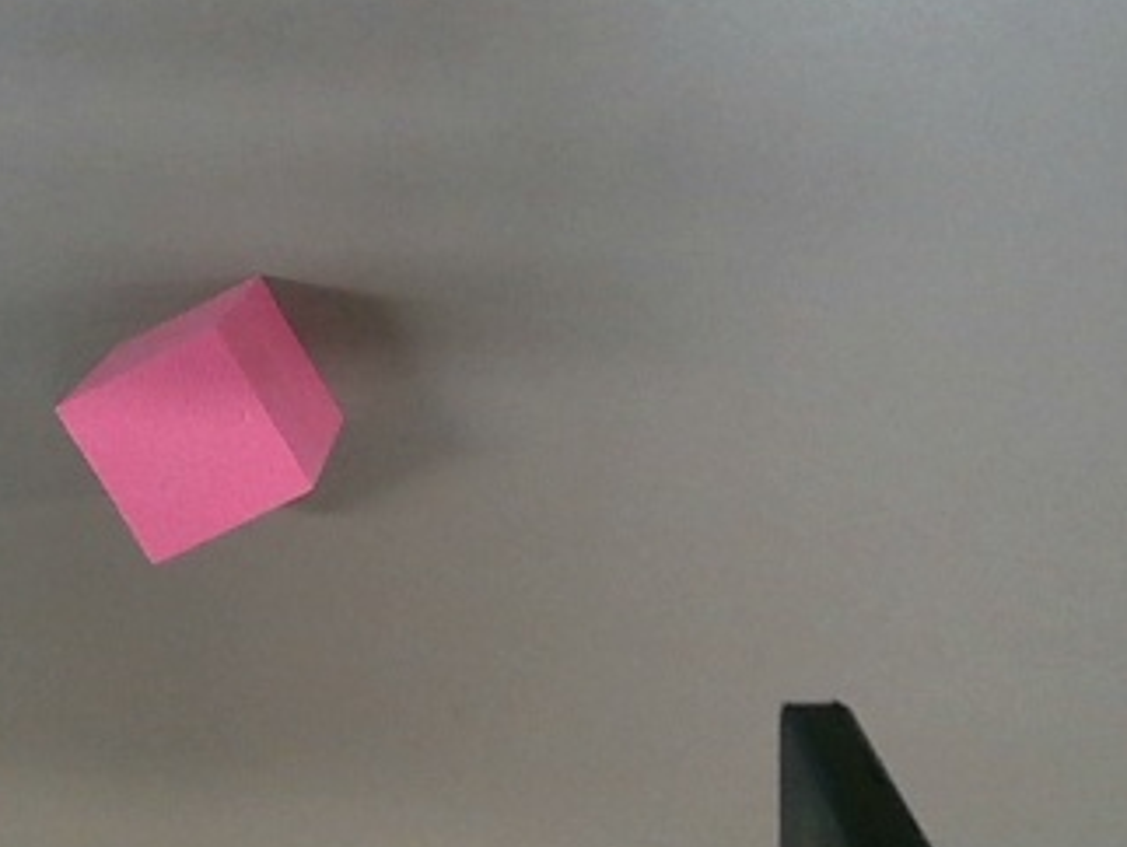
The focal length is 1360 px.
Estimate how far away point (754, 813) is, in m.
0.498
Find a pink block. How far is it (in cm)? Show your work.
Location: (204, 421)
Opposite edges: (103, 484), (308, 363)
Size in pixels = √((308 - 103)² + (484 - 363)²) = 238 px
Physical size ≈ 7.6 cm
Depth = focal length · physical size / size in pixels = 1360 · 7.6 / 238 = 43.4 cm
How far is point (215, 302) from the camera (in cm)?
45.4
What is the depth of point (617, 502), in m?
0.474
